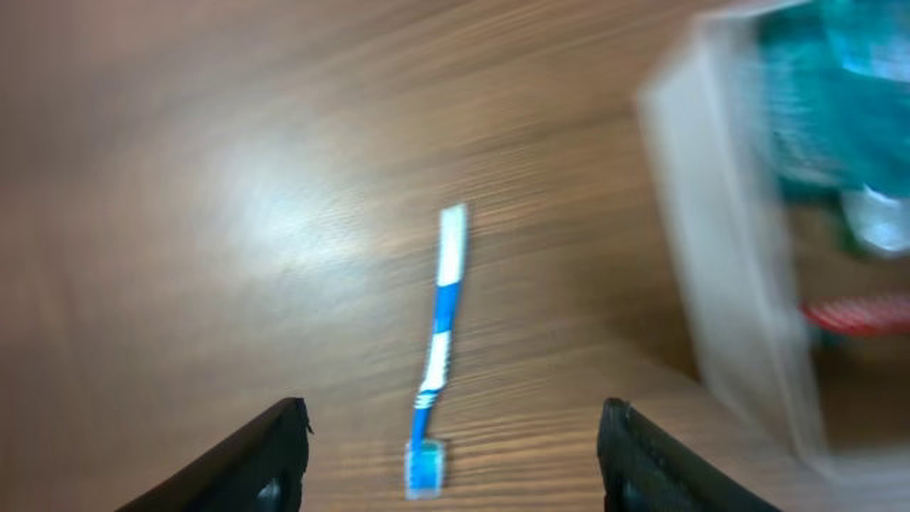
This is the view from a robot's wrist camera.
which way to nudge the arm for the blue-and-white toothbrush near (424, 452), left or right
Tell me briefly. Should be left.
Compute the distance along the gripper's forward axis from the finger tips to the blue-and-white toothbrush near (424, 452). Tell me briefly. 0.144 meters.
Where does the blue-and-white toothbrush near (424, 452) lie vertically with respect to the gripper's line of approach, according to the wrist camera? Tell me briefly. About 0.176 meters down.
